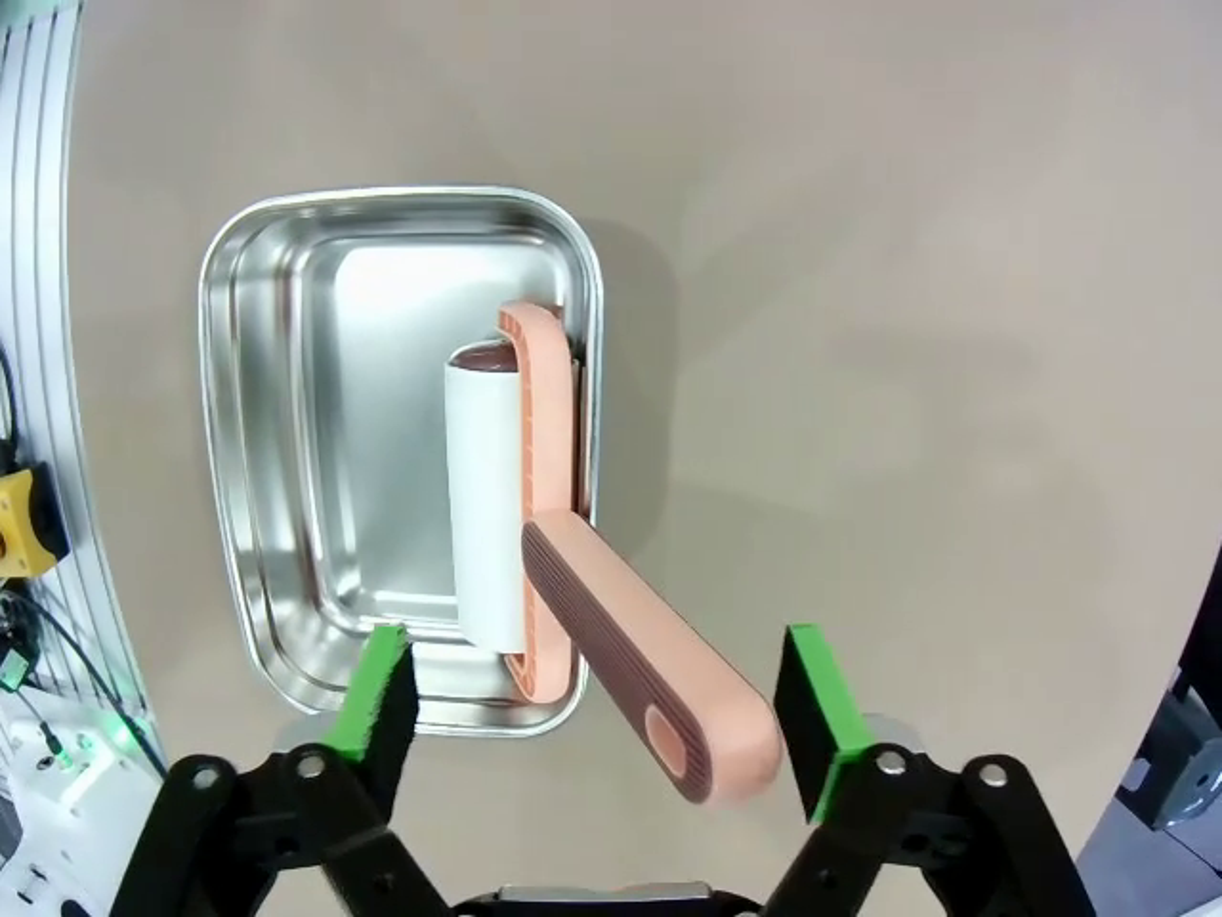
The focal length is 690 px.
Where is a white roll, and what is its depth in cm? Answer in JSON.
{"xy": [482, 396], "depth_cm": 20.6}
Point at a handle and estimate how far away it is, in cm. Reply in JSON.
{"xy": [707, 725], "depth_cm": 12.5}
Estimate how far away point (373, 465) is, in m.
0.27
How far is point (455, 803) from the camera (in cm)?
32.3
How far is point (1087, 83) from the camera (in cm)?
21.1
